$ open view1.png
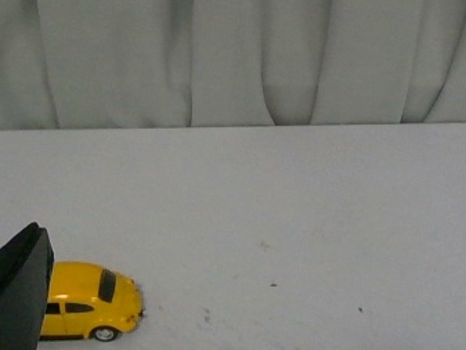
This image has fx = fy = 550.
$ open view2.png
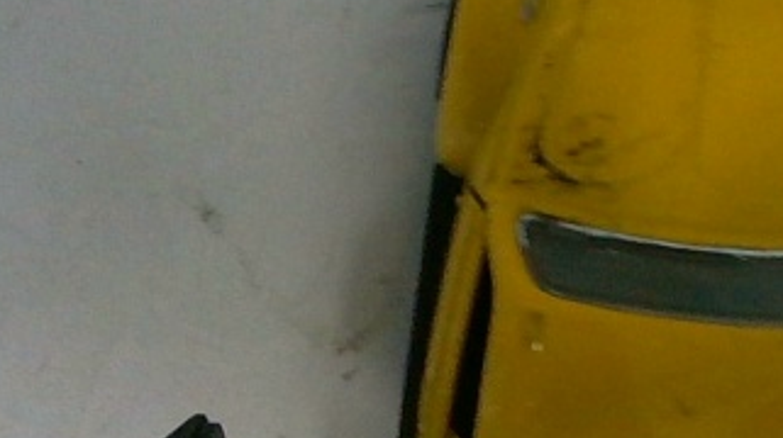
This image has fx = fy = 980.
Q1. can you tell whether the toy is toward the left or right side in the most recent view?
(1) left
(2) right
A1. 2

